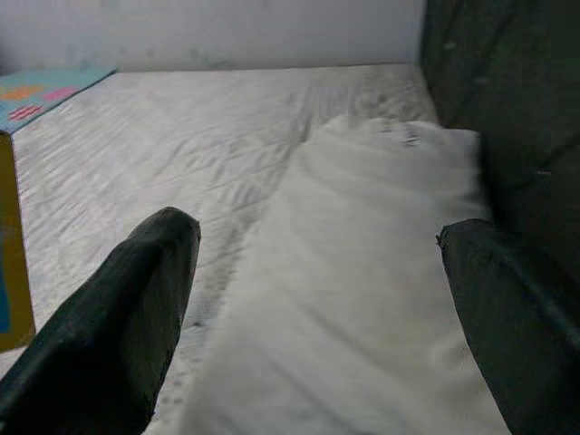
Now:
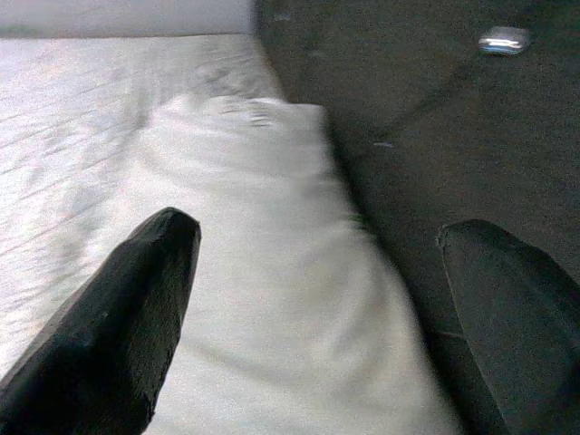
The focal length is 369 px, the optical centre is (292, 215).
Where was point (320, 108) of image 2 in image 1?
[474, 134]
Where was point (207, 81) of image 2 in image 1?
[367, 105]
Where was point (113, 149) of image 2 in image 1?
[279, 159]
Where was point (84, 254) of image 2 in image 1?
[242, 239]
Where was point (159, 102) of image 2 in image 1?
[321, 122]
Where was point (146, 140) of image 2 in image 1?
[305, 152]
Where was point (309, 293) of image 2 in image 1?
[434, 300]
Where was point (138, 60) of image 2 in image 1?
[308, 86]
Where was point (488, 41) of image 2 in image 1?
out of view
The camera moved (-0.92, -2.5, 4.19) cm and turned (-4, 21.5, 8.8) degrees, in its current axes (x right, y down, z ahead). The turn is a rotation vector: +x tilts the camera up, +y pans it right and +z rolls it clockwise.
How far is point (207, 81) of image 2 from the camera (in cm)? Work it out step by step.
Same point in image 1: (367, 105)
Lens distortion: small
Without the rotation = (367, 105) rotated by (4, -21.5, -8.8) degrees = (207, 76)
Shift in y = 76 - 81 = -5 px, too small to triangulate
Depth: about 94.0 cm
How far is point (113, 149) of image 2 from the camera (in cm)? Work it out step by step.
Same point in image 1: (279, 159)
Lens distortion: small
Without the rotation = (279, 159) rotated by (4, -21.5, -8.8) degrees = (119, 140)
Shift in y = 140 - 149 = -9 px, too small to triangulate
Depth: about 71.9 cm
